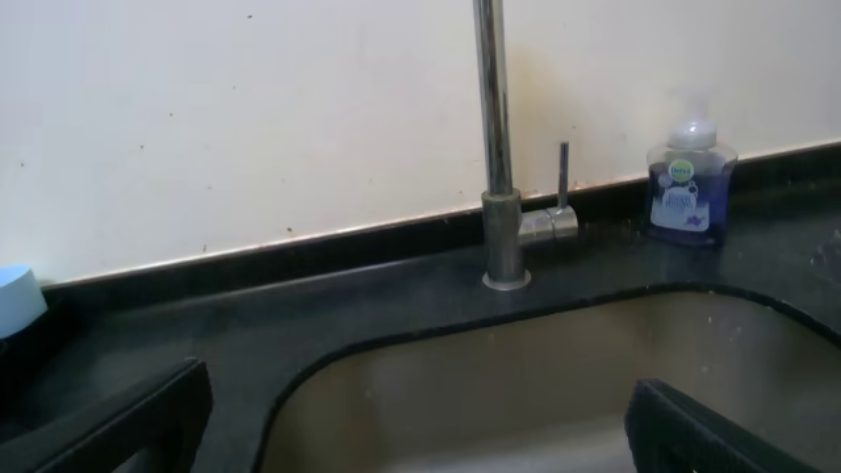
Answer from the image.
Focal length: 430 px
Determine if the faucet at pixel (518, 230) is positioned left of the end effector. no
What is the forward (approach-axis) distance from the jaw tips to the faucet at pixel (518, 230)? 0.314 m
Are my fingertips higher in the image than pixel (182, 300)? no
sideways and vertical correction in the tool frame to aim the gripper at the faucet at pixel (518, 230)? 0.093 m to the right and 0.118 m down
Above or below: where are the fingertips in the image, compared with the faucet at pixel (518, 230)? below
